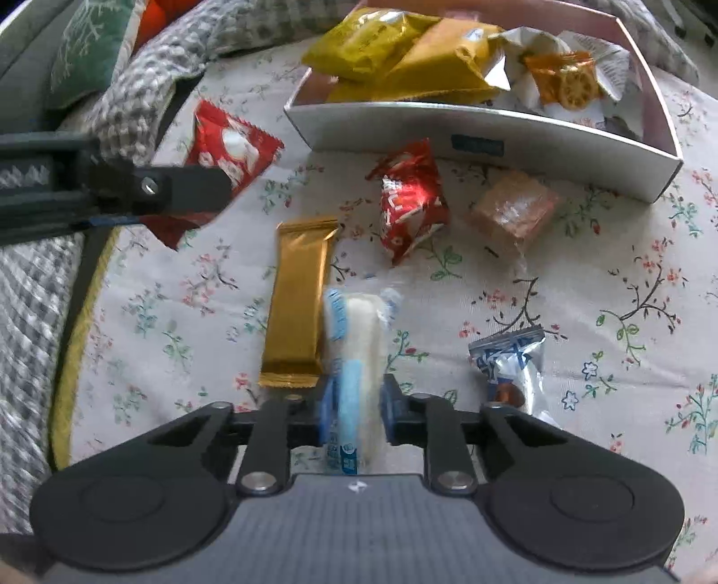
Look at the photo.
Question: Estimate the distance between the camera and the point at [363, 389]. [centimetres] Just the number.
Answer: 12.8

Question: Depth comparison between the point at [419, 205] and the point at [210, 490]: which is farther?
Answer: point at [419, 205]

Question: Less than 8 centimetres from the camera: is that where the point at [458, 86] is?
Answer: No

